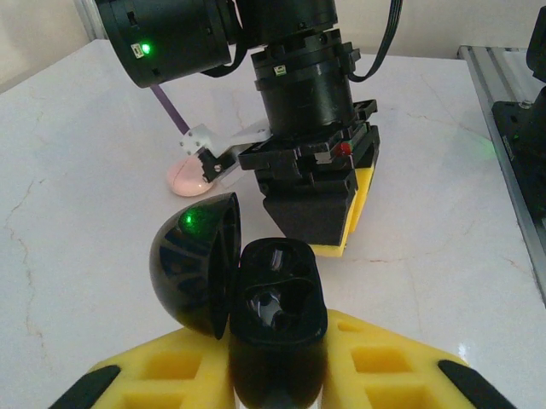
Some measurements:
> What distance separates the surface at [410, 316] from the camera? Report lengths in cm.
Depth: 23.8cm.
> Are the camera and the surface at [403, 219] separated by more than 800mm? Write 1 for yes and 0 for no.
0
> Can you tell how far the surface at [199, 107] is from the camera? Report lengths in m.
Its depth is about 0.464m.
